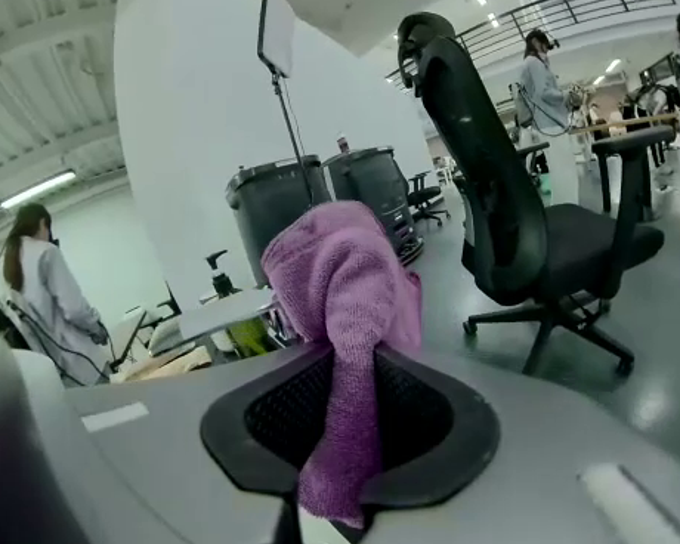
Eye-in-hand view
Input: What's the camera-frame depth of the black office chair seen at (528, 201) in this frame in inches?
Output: 14.5 inches.
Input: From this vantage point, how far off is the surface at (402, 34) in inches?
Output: 15.0 inches.
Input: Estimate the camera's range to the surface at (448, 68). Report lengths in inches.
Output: 11.9 inches.
